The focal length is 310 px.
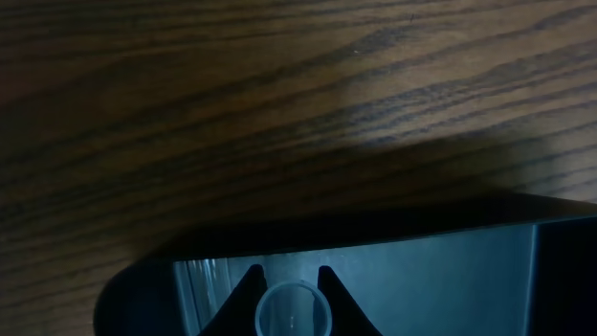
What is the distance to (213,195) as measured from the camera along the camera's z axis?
12.9cm

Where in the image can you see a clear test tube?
[292, 312]

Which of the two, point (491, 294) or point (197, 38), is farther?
point (491, 294)

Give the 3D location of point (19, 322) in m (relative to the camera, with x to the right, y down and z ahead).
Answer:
(-0.125, 0.069, 0.134)

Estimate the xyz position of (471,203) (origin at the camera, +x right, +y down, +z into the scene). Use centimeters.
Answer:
(7.7, 1.6, 14.0)

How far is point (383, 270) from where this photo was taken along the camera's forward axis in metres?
0.144

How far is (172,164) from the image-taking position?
0.126m

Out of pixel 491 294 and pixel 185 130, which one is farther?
pixel 491 294

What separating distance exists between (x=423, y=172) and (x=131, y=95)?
12.5 centimetres

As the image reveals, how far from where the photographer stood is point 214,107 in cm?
12.3

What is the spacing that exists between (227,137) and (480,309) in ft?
0.476

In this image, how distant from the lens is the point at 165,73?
0.120 metres

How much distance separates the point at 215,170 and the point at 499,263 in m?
0.138

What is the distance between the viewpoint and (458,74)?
0.432 ft

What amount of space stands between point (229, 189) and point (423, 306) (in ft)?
0.353

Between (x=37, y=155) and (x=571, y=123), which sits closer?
(x=37, y=155)

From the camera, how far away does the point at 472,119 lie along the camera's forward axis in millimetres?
135

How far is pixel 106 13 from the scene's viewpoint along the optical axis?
0.376 ft
